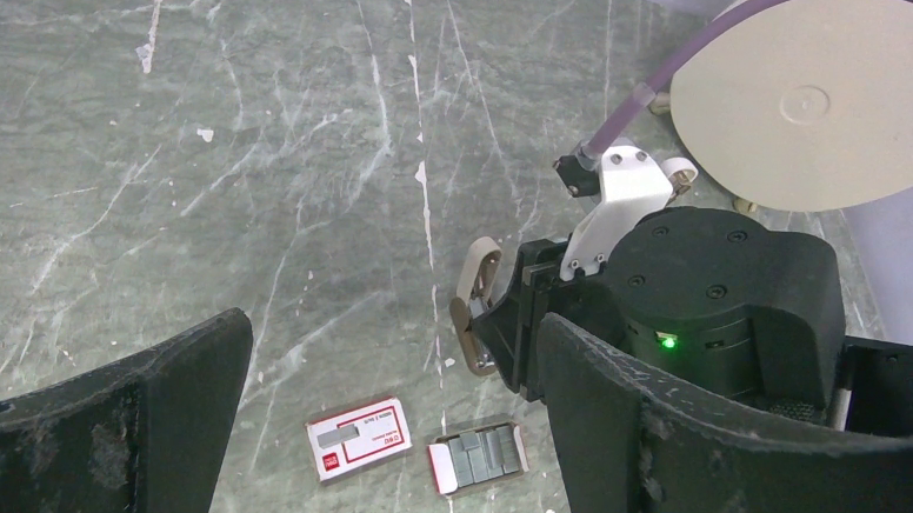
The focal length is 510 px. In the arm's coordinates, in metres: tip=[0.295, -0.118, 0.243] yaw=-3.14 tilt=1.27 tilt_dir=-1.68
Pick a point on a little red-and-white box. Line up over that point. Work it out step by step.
Little red-and-white box: at (364, 434)
Where the gripper would land: (283, 396)
Offset right in the image ≈ 0.055 m
Offset up in the image ≈ -0.024 m
Image right, in the arm's axes = (cos(yaw), sin(yaw)) = (cos(-3.14), sin(-3.14)) = (-1.000, -0.002)
Image up, in the arm's axes = (-sin(yaw), cos(yaw)) = (0.002, -1.000)
Move = offset right × image right + offset up × image up = 0.055 × (-1.000, -0.002) + (-0.024) × (0.002, -1.000) = (-0.055, 0.024) m
Goal = tip + move = (0.295, -0.118) + (-0.055, 0.024) = (0.240, -0.094) m
Distance to move = √((-0.055)² + 0.024²) = 0.060 m
Lined up before the move (within 0.02 m)? 0.060 ≥ 0.02, so no
